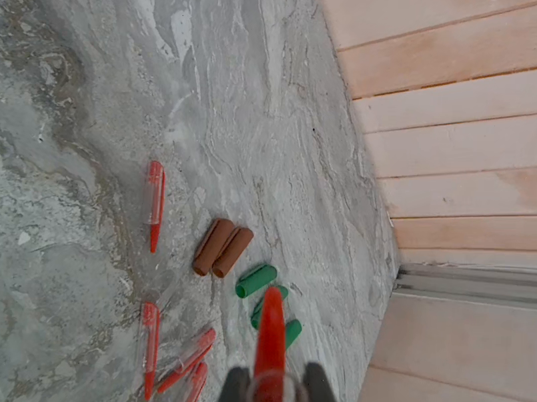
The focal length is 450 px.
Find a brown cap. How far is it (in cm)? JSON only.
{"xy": [242, 238], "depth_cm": 33.5}
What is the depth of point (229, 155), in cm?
34.6
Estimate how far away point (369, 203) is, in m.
0.56
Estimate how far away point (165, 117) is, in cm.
29.6
